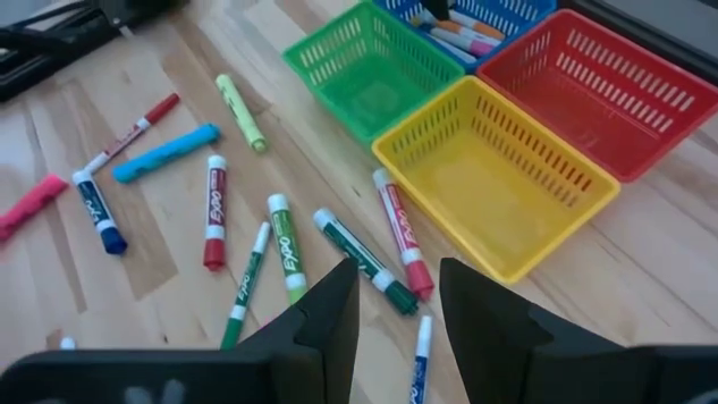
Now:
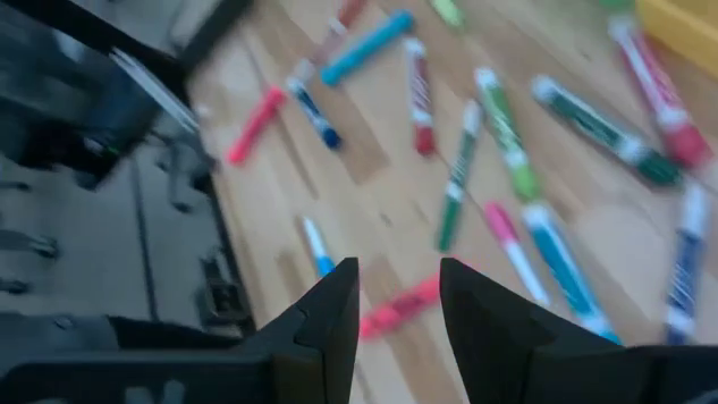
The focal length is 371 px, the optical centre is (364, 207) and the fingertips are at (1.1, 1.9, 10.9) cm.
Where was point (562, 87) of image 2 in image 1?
[337, 219]
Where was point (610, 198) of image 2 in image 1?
[370, 323]
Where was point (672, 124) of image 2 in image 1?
[412, 263]
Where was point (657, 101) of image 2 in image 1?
[402, 243]
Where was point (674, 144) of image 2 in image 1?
[414, 280]
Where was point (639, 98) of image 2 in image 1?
[393, 236]
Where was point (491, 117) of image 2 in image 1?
[278, 238]
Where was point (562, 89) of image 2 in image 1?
[335, 220]
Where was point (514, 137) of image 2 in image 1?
[295, 260]
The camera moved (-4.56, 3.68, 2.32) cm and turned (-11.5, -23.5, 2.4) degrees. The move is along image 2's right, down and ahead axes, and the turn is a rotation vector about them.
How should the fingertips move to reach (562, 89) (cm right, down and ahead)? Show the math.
Same point in image 1: (335, 220)
Lens distortion: small
Without the rotation = (335, 220) rotated by (11.5, 23.5, -2.4) degrees = (492, 140)
Shift in x = 492 - 562 = -70 px
Pixels from centre = 492 - 364 = 128 px
Depth = (focal length · move right - pixels from centre · move ahead) / shift = (371 · (-4.56) - 128 · 2.32) / (-70) = (-1691.76 - 296.96) / (-70) = -1988.72 / (-70) = 28.4 cm
Right of the camera ≈ 15.3 cm
Down from the camera ≈ -9.2 cm
Offset = (right, down, depth) - fingertips = (15.3, -9.2, 28.4) - (1.1, 1.9, 10.9) = (14.2, -11.1, 17.5) cm
Between the fingers? no
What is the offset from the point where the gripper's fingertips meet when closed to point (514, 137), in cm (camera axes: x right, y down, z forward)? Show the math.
Same point in image 1: (295, 260)
Lens distortion: small
Without the rotation = (295, 260) rotated by (11.5, 23.5, -2.4) degrees = (451, 184)
Shift in x = 451 - 514 = -63 px
Pixels from centre = 451 - 364 = 87 px
Depth = (focal length · move right - pixels from centre · move ahead) / shift = (371 · (-4.56) - 87 · 2.32) / (-63) = (-1691.76 - 201.84) / (-63) = -1893.6 / (-63) = 30.1 cm
Right of the camera = (x - centre x) · depth / focal length = (514 - 364) · 30.1 / 371 = 12.2 cm
Down from the camera = (y - centre y) · depth / focal length = (137 - 207) · 30.1 / 371 = -5.7 cm
Offset = (right, down, depth) - fingertips = (12.2, -5.7, 30.1) - (1.1, 1.9, 10.9) = (11.1, -7.6, 19.2) cm
Between the fingers? no
